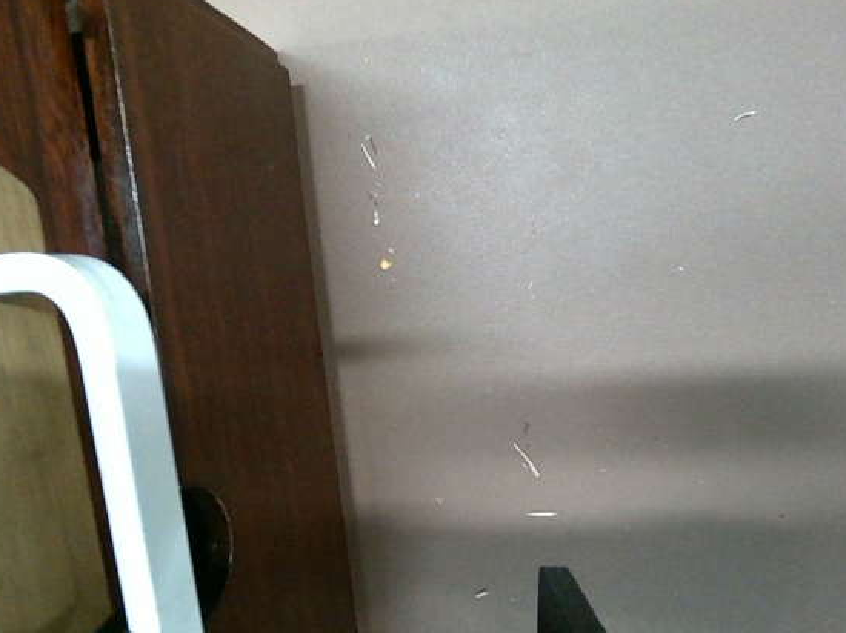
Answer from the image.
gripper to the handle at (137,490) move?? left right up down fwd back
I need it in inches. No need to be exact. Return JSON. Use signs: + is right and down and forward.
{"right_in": -2, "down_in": -2, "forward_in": -2}

